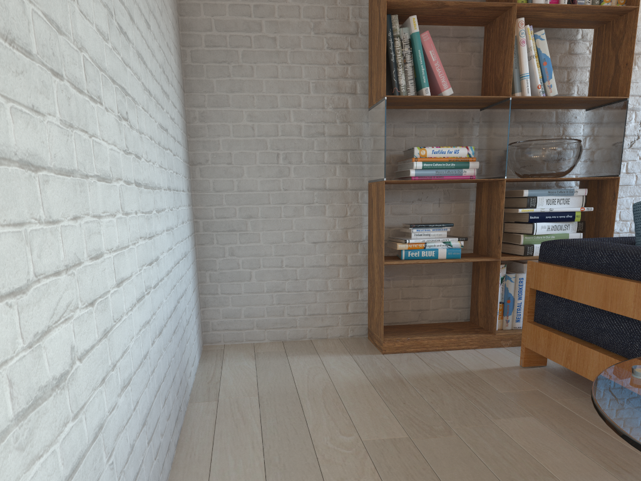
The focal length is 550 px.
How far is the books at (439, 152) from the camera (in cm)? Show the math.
Opposite edges: (403, 153), (474, 152)
True size ~ 39.1 cm
Size in the image = sqrt((474 - 403)**2 + (153 - 152)**2) = 71 px
Depth = focal length * true size / size in the image = 550 * 39.1 / 71 = 302.9 cm
